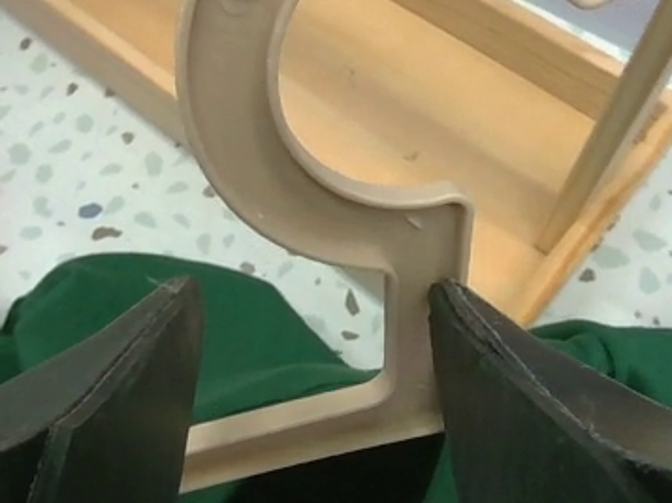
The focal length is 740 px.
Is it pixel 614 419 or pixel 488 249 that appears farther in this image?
pixel 488 249

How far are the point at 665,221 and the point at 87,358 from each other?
494mm

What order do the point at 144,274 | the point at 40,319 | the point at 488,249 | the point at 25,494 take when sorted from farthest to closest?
the point at 488,249
the point at 144,274
the point at 40,319
the point at 25,494

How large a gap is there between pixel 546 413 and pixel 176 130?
0.469 metres

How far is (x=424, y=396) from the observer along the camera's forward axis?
148mm

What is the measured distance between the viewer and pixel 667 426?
7.8 cm

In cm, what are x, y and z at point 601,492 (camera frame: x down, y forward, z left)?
(2.0, 6.3, -2.2)

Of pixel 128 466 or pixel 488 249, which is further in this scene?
pixel 488 249

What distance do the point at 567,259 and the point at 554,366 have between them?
1.167 ft

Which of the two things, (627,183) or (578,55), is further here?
(578,55)

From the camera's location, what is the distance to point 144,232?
495mm

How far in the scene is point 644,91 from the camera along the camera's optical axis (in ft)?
1.166

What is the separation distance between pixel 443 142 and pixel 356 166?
6.8 cm

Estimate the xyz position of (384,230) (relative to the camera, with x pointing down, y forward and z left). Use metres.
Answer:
(-0.004, 0.128, -0.008)

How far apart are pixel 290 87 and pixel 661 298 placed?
299 millimetres

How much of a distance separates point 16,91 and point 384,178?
28.9 centimetres

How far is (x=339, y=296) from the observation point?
0.478 m

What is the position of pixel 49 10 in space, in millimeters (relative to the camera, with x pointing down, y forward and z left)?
(-179, 534, 213)

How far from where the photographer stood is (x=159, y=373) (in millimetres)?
114

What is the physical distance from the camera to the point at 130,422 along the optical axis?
98 mm

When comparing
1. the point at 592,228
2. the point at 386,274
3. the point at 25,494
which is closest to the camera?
the point at 25,494

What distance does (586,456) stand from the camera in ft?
0.220

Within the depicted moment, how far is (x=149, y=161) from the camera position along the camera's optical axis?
0.524 meters
